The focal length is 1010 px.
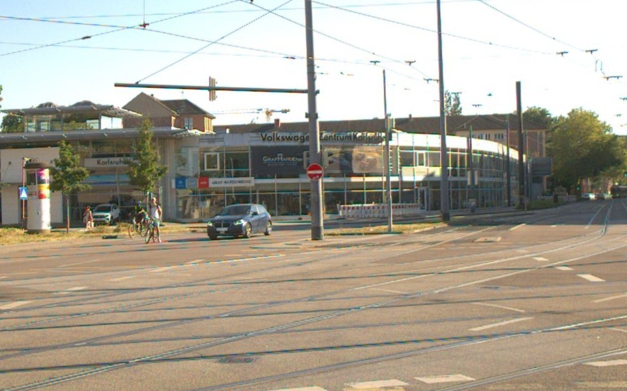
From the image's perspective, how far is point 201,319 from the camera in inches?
533

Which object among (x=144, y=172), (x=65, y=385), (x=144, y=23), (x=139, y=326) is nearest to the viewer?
(x=65, y=385)

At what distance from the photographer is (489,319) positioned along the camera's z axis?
42.1 feet

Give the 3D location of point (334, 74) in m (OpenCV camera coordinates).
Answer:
(0.77, -4.29, 38.05)

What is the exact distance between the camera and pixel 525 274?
1999 cm

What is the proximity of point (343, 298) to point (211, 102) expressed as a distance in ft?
79.1

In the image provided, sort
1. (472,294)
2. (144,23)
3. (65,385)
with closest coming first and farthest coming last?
1. (65,385)
2. (472,294)
3. (144,23)

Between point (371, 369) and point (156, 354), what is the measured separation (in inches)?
94.2

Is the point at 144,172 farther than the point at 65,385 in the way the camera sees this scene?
Yes

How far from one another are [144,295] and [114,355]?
713 cm

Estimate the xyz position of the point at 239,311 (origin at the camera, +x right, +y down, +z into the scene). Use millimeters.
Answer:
(-1063, 1577, 14452)

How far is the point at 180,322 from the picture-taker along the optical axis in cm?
1310

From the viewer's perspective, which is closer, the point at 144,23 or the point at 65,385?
the point at 65,385

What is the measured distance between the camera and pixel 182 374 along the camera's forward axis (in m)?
9.09

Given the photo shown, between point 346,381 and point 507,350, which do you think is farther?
point 507,350

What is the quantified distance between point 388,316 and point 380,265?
10.3 metres

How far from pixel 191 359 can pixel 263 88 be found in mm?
28960

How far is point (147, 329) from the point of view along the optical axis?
12560mm

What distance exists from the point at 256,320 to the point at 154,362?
333 centimetres

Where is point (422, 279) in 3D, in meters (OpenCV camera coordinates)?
(2.03, 1.50, 19.32)

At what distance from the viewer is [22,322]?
44.3ft

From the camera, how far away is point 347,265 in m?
24.3

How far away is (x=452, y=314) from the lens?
13334 mm
